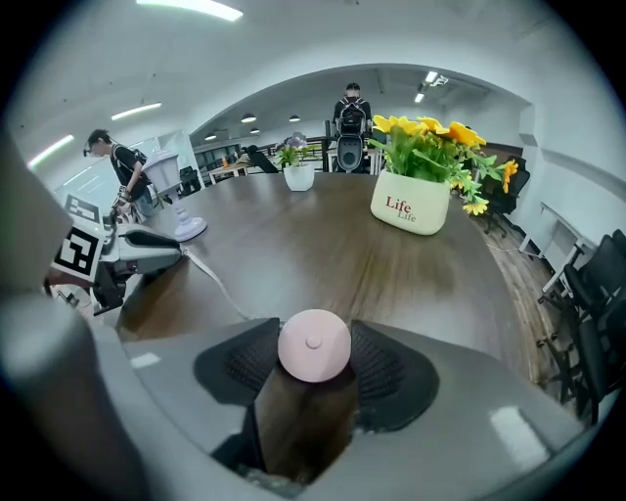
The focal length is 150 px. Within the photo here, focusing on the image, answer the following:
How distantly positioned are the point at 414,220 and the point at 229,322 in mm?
254

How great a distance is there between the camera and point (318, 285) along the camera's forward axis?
14.3 cm

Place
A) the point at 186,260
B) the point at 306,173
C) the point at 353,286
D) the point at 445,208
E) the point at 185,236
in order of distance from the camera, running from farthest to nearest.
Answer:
the point at 306,173, the point at 185,236, the point at 186,260, the point at 445,208, the point at 353,286

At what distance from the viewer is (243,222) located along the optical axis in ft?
0.910

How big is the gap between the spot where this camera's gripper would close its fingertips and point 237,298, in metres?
0.078

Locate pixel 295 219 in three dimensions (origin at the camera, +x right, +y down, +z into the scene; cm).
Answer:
(-3.6, -5.1, 26.3)

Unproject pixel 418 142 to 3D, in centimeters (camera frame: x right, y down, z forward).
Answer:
(13.2, -13.5, 14.2)

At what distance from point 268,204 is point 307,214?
0.438 feet

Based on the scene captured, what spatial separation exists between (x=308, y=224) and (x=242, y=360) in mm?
208

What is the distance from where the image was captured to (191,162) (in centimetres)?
334.5

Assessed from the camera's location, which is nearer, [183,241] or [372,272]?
[372,272]

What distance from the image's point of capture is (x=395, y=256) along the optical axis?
0.163 meters

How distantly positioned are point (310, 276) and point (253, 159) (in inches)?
98.95

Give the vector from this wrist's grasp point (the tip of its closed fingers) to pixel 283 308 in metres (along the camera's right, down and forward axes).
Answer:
(-0.022, 0.002, 0.017)

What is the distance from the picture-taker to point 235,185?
0.635 metres

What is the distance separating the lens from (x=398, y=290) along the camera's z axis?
0.415ft

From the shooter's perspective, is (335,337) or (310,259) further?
(310,259)

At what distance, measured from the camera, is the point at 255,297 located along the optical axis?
0.135 metres

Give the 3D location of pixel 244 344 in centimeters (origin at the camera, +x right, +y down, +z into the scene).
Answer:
(-4.0, 5.5, 6.9)

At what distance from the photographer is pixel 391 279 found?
13.8 cm

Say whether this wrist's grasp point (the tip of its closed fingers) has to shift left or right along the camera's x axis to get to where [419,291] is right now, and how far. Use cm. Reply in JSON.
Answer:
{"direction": "right", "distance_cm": 10.7}

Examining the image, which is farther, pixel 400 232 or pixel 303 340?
pixel 400 232

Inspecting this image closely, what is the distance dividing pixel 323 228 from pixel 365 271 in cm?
10.4

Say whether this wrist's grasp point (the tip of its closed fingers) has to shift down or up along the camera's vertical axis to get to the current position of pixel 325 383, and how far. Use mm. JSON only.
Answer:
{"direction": "down", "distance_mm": 56}

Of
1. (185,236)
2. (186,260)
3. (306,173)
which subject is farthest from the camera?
(306,173)

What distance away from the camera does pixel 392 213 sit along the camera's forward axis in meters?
0.206

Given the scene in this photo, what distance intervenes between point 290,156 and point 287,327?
1.209 feet
